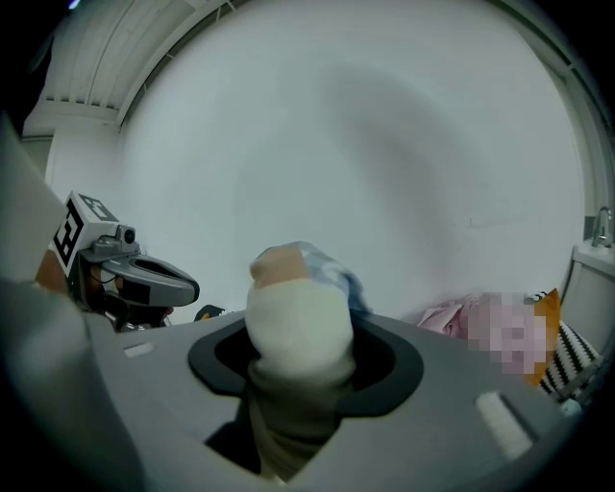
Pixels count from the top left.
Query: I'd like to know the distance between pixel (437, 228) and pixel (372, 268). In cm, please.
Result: They're about 19.4 cm apart.
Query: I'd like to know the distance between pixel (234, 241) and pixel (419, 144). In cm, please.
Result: They're about 59.7 cm apart.
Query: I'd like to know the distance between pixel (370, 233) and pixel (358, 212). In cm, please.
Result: They're about 5.9 cm apart.
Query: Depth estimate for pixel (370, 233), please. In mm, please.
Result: 336 mm from the camera.
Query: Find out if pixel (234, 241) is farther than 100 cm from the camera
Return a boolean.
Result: false
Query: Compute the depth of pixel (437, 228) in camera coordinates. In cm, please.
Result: It's roughly 28.4 cm from the lens.
